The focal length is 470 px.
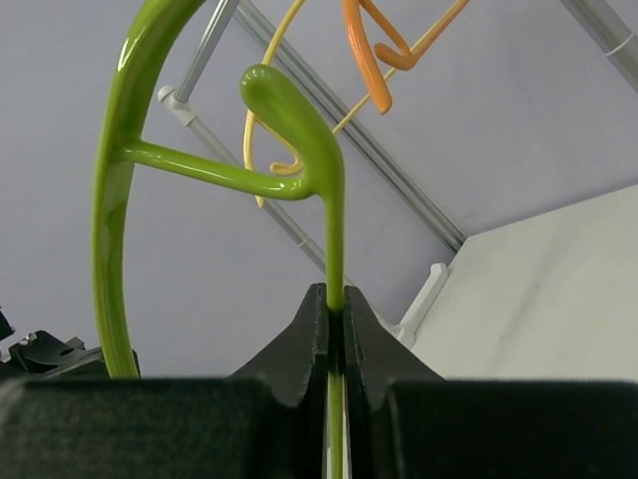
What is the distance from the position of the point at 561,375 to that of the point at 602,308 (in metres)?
0.097

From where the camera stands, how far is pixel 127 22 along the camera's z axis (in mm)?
789

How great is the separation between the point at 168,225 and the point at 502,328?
531 millimetres

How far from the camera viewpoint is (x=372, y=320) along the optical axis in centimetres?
11.2

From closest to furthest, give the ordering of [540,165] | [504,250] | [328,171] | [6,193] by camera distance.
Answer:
[328,171]
[6,193]
[540,165]
[504,250]

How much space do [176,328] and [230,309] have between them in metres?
0.089

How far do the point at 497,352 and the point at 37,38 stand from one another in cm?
81.2

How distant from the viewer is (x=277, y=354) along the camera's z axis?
0.092 meters

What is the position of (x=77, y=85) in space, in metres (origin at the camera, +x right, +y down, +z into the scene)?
(-0.372, -0.239, 0.742)

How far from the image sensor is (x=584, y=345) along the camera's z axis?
1.641 ft

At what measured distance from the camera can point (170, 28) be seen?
0.327 feet

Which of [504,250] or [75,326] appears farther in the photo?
[504,250]

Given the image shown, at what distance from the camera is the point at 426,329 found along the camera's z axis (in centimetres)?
80.3

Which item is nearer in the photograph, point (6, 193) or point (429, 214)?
point (6, 193)

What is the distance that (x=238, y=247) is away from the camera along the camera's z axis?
0.808 meters

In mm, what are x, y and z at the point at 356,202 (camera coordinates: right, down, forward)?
(74, -73, 922)

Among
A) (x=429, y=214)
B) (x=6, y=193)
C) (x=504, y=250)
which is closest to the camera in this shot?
(x=6, y=193)

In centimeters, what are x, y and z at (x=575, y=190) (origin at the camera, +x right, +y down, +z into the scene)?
(40.9, -7.9, 72.8)

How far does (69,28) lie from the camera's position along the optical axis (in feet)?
2.468

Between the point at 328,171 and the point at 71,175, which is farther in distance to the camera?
the point at 71,175

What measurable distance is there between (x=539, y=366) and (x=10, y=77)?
82.2 centimetres

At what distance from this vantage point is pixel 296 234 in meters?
0.756

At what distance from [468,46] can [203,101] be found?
45.1 cm
